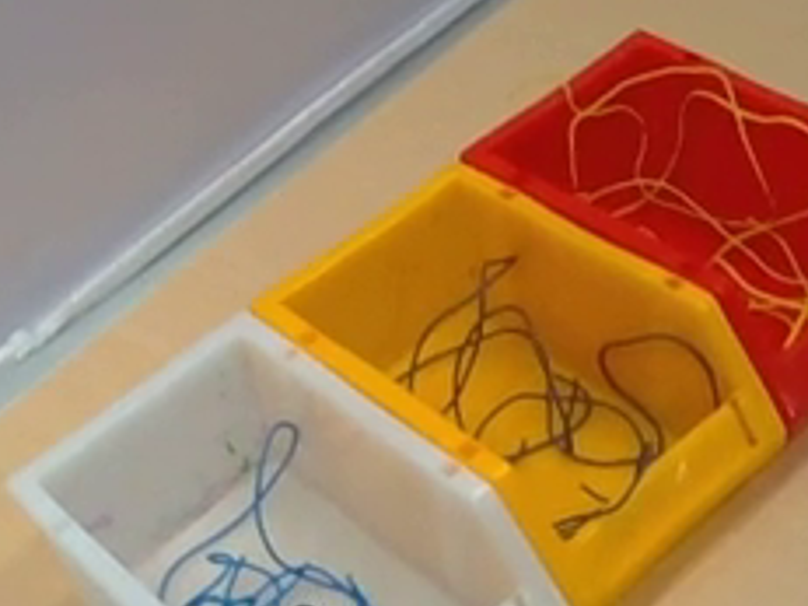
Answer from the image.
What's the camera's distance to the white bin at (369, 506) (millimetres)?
551 millimetres.

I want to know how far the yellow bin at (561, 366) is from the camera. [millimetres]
601 millimetres.

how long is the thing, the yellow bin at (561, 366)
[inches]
7.1 inches.

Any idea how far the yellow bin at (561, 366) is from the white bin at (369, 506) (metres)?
0.115 metres.

